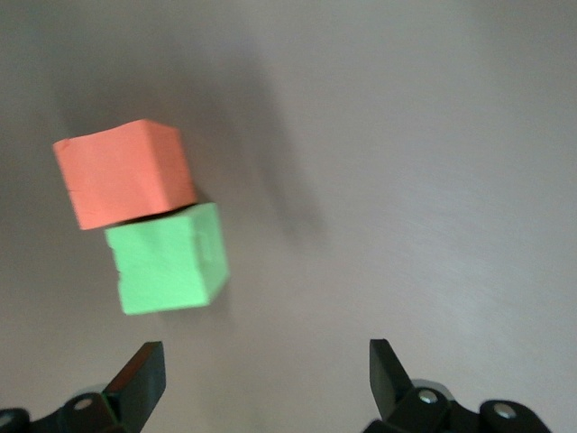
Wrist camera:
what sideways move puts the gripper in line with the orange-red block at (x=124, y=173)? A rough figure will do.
Should be 4 inches left.
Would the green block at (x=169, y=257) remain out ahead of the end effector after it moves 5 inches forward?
No.
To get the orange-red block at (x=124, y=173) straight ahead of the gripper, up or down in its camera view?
Up, in the camera frame.
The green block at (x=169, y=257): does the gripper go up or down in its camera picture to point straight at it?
Up, in its own frame.
